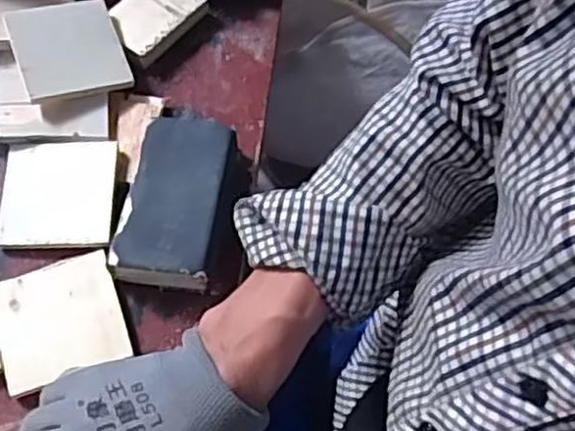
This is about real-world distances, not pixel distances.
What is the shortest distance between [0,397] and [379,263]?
0.291 meters

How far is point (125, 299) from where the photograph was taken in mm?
545

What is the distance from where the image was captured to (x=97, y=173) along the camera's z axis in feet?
1.893

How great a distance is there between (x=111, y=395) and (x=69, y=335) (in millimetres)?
132

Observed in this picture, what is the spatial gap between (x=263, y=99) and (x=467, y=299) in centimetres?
33.5

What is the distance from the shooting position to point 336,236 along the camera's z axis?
0.414 m

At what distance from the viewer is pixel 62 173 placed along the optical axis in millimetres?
579

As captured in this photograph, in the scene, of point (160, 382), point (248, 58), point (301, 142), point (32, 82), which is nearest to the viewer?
point (160, 382)

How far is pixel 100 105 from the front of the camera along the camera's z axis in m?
0.605

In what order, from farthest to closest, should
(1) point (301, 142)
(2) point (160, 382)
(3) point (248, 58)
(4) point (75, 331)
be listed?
1. (1) point (301, 142)
2. (3) point (248, 58)
3. (4) point (75, 331)
4. (2) point (160, 382)

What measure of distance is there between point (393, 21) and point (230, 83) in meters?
0.179

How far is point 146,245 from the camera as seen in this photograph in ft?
1.740

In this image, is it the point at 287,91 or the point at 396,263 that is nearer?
the point at 396,263

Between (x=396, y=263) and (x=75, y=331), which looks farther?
(x=75, y=331)

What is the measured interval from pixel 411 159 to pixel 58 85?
31.8cm

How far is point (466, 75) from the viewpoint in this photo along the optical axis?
0.409m

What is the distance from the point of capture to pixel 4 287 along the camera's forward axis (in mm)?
537

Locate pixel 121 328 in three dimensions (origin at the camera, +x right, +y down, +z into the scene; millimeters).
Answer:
(-122, 83, 526)

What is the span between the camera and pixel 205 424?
1.299 feet

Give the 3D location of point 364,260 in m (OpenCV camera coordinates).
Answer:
(0.045, 0.026, 0.419)

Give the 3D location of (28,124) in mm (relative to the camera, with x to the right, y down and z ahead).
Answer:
(-213, -75, 586)

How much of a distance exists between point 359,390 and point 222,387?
0.170 metres

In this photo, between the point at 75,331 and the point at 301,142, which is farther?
the point at 301,142
